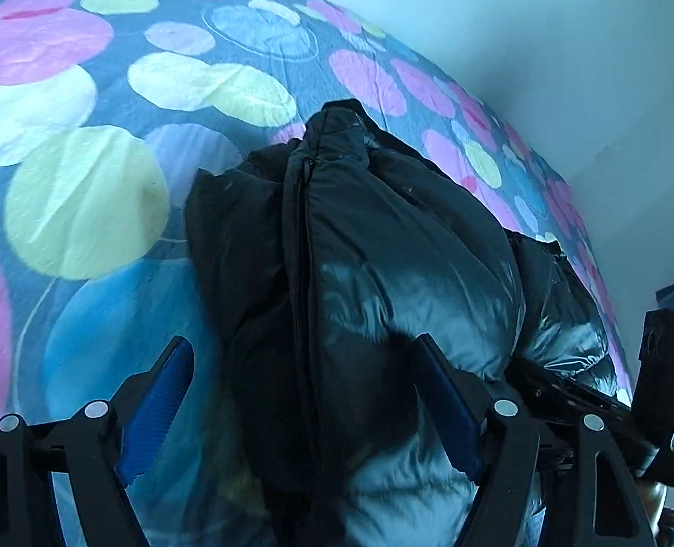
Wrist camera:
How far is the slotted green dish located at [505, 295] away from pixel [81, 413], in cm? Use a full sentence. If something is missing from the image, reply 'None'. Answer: None
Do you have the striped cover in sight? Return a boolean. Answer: False
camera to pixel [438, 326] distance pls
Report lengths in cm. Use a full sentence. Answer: From the viewpoint of this photo, pixel [438, 326] is 13.9 centimeters away.
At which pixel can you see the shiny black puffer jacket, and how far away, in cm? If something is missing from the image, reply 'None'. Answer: [390, 251], 13.4 centimeters
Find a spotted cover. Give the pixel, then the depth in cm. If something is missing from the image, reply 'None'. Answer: [46, 164], 12.8 centimeters
